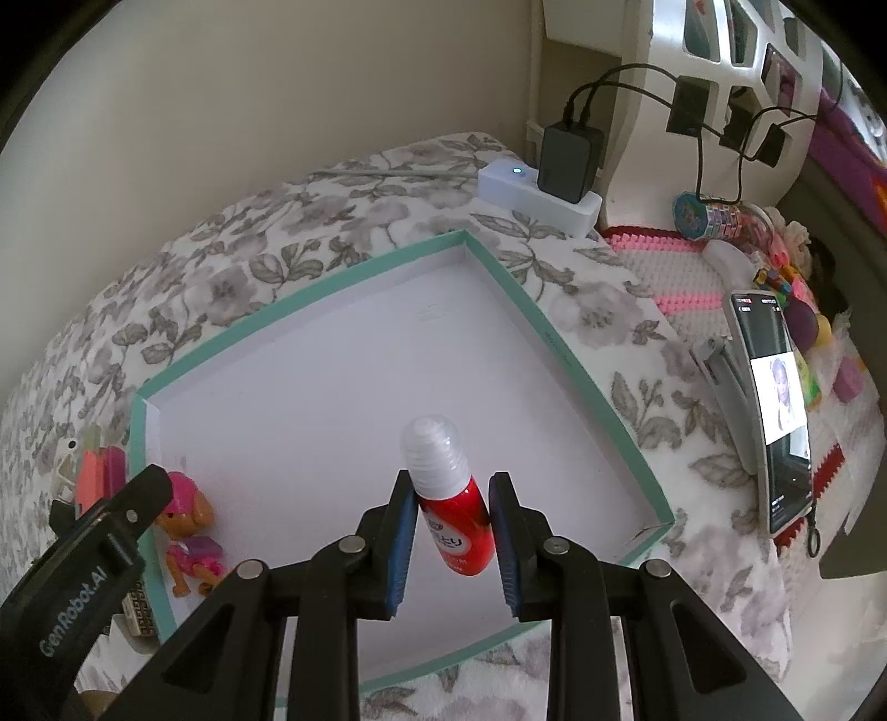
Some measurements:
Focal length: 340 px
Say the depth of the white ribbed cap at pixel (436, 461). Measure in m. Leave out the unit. 0.096
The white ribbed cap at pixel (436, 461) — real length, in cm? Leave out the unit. 2.6
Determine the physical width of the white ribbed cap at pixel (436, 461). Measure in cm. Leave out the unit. 1.7
